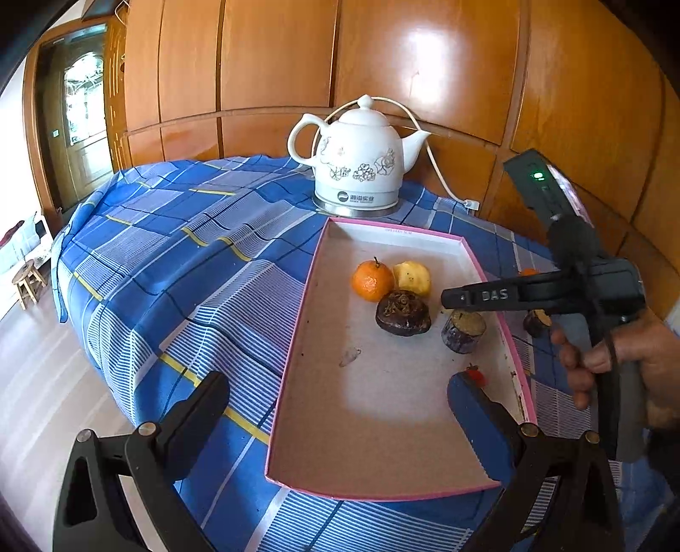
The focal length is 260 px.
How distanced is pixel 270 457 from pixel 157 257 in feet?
0.954

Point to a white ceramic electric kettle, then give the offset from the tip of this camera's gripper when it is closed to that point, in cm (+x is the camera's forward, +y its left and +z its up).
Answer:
(358, 159), offset (21.6, -3.1, 23.6)

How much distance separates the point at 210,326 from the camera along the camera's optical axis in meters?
0.207

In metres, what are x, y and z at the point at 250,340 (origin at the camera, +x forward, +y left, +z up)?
(0.207, 0.072, -0.037)

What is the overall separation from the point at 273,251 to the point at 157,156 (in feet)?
3.311

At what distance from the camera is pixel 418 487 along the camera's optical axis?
13.5cm

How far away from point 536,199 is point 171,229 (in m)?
0.472

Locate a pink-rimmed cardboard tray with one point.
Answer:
[301, 325]

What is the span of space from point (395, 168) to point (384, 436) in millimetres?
365

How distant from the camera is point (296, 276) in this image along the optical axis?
0.284m

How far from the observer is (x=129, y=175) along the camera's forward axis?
530mm

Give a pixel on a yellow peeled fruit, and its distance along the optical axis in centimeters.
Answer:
(411, 277), 25.7 centimeters

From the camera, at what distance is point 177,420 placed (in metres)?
0.067

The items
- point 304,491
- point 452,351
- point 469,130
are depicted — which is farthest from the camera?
point 469,130

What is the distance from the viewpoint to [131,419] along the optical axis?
157mm

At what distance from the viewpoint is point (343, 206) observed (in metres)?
0.401

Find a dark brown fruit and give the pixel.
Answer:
(403,313)

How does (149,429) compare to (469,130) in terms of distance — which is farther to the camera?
(469,130)

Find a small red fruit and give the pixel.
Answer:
(474, 375)

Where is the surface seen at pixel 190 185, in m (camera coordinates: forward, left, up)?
(0.510, 0.350, 0.263)

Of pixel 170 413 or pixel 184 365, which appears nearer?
pixel 170 413

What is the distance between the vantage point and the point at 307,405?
0.582ft
